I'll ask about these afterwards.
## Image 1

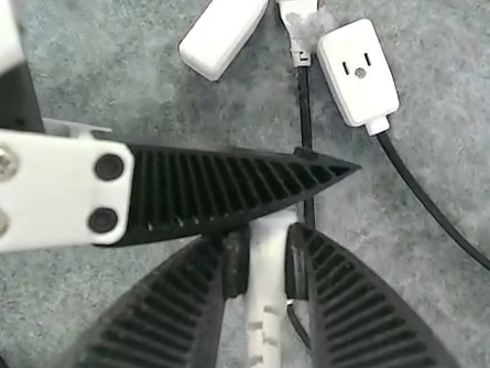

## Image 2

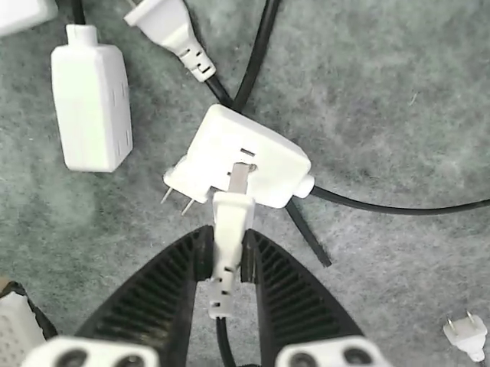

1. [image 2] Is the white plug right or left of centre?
left
